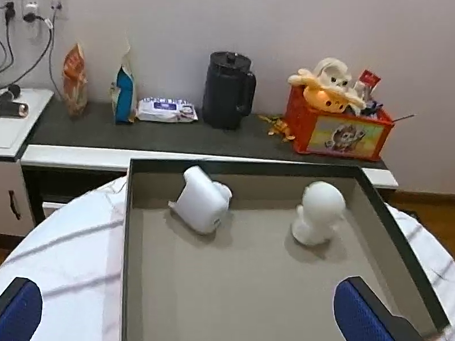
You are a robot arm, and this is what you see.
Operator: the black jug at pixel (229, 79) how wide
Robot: About 155 mm
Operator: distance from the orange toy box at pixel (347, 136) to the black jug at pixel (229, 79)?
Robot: About 419 mm
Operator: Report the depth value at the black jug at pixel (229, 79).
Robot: About 1020 mm
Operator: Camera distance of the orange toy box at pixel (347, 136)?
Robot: About 1040 mm
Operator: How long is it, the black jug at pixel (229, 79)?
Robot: About 247 mm
